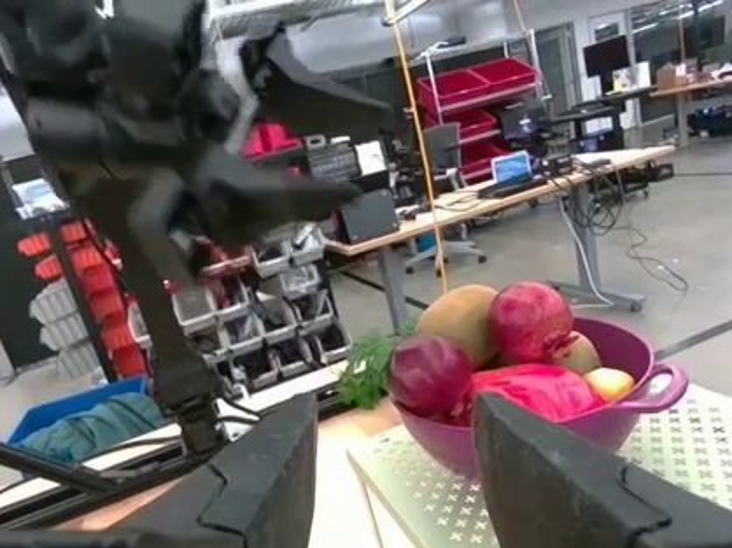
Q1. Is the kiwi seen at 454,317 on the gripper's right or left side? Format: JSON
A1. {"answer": "right"}

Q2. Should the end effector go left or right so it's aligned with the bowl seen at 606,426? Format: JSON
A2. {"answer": "right"}

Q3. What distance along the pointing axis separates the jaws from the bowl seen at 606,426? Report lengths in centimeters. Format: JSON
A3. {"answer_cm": 14.1}

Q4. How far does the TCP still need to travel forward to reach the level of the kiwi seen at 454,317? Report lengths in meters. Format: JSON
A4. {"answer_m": 0.236}

